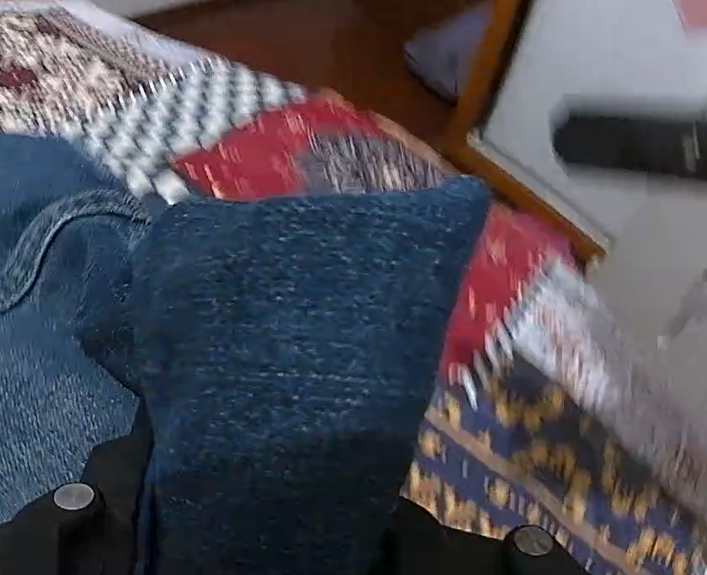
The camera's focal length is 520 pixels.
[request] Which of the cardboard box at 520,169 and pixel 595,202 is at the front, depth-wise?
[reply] Not in frame.
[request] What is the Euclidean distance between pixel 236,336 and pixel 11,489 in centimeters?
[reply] 7.4
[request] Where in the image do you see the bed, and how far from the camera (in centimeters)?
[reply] 567,444, 21.6 cm
